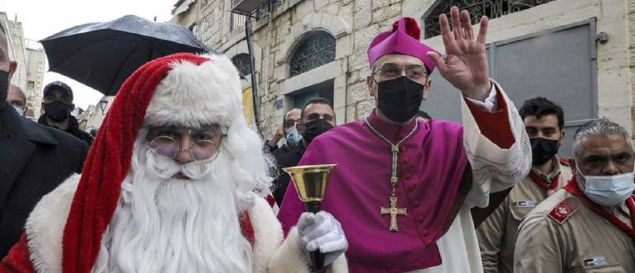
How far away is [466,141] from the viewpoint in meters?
2.06

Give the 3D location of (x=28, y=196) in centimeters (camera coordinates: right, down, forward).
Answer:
(-130, 27, 211)

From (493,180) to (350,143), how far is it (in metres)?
0.73

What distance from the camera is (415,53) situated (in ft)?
7.92

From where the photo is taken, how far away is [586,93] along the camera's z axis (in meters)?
4.86

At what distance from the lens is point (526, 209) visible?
3.07 metres

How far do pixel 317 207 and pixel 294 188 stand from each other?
0.68 meters

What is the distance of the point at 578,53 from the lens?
16.3 ft

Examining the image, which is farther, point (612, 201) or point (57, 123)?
point (57, 123)

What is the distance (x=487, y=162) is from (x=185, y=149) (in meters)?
1.25

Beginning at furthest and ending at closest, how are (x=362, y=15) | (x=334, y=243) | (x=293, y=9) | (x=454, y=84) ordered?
(x=293, y=9)
(x=362, y=15)
(x=454, y=84)
(x=334, y=243)

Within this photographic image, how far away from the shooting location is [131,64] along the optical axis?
482 cm

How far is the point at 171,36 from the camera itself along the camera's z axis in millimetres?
4547

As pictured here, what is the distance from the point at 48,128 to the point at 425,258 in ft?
6.42

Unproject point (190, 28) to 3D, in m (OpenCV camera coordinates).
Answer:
(-4.32, -3.68, 15.92)

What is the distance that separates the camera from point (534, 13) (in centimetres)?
536

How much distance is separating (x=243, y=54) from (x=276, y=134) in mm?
6713

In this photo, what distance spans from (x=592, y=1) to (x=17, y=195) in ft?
17.5

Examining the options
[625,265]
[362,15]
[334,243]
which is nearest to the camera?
[334,243]

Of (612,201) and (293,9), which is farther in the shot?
(293,9)

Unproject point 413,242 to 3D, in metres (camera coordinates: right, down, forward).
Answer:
(0.44, 0.49, 2.14)

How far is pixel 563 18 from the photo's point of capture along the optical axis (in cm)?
511

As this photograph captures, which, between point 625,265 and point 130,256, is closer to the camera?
point 130,256
